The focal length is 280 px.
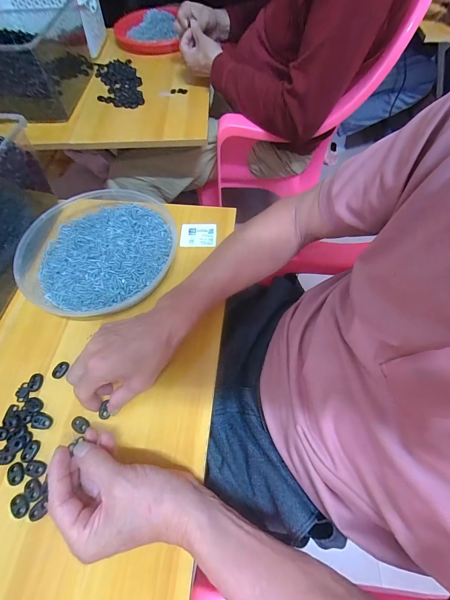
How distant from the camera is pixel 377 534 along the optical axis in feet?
0.91

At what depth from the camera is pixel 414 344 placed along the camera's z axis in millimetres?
197

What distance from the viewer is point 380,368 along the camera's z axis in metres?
0.24

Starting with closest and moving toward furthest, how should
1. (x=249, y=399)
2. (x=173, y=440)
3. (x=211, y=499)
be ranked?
(x=211, y=499), (x=173, y=440), (x=249, y=399)

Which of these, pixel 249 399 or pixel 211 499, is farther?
pixel 249 399

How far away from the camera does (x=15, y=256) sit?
1.315 feet

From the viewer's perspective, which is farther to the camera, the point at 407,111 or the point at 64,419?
the point at 407,111

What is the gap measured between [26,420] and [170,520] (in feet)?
0.71

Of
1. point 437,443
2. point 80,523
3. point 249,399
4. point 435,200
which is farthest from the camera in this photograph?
point 249,399

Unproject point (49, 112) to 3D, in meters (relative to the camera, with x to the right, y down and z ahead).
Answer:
(-0.397, -0.424, 0.632)

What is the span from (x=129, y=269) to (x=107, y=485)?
10.51 inches

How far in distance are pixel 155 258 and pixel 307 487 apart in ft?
1.16

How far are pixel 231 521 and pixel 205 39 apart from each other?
0.85 m

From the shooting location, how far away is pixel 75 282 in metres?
0.40

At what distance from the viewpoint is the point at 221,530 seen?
238 mm

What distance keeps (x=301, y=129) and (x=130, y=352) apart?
0.58m

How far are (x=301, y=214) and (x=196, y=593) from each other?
16.37 inches

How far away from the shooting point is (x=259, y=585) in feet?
0.73

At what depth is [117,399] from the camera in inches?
12.57

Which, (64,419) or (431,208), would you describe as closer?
(431,208)

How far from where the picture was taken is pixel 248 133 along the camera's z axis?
625mm

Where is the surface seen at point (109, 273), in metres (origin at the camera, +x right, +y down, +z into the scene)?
(-0.166, -0.039, 0.402)

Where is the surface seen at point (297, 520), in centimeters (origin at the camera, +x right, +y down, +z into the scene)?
(7.9, 24.2, 30.3)
